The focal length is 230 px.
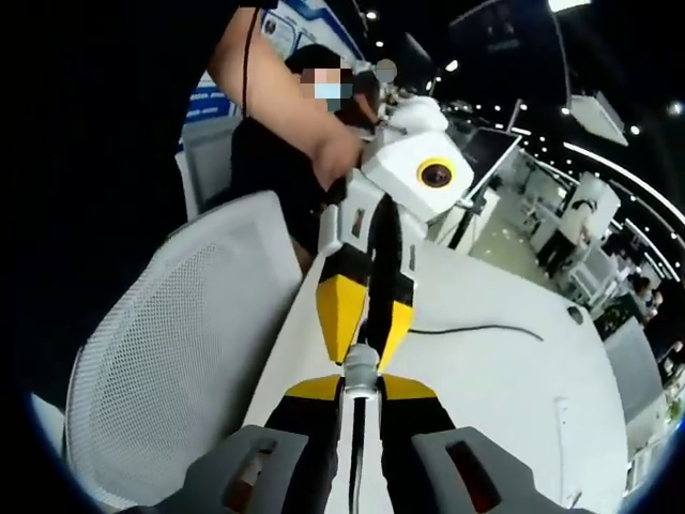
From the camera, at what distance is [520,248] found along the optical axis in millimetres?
2918

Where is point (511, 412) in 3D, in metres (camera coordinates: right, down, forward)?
(0.274, 0.254, 0.255)

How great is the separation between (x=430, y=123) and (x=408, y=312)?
0.394 ft

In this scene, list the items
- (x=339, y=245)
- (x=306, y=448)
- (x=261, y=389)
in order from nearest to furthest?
(x=306, y=448) → (x=339, y=245) → (x=261, y=389)

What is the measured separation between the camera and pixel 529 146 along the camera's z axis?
3.30m

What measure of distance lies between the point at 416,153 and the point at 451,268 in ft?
1.55

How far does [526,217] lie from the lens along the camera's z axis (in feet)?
11.67

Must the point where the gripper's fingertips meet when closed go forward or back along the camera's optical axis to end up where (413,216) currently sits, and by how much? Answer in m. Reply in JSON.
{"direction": "forward", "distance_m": 0.036}

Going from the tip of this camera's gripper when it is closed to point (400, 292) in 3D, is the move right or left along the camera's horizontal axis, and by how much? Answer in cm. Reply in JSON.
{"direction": "right", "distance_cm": 2.8}

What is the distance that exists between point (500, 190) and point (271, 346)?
5.64 m

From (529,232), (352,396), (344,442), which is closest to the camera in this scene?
(352,396)

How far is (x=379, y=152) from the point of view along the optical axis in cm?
12.3

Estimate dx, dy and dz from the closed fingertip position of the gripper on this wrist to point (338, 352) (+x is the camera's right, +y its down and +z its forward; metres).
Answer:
(-0.011, -0.014, -0.009)

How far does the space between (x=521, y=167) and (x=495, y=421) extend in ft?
18.05

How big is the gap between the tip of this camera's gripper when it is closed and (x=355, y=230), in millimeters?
84

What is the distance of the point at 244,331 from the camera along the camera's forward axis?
10.72 inches

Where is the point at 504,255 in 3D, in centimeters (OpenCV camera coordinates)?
(203.4, -14.1, 253.2)

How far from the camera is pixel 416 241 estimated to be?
16.3 centimetres

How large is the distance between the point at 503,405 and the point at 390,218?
374 mm

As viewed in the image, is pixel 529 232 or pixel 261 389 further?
pixel 529 232

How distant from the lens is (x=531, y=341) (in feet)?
1.30

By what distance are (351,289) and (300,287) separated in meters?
0.28

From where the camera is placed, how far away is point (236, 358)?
24.7cm

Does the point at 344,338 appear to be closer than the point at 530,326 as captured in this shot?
Yes

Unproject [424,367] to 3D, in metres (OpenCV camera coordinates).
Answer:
(0.110, 0.155, 0.308)

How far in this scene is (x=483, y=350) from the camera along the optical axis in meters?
0.35

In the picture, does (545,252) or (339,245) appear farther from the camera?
(545,252)
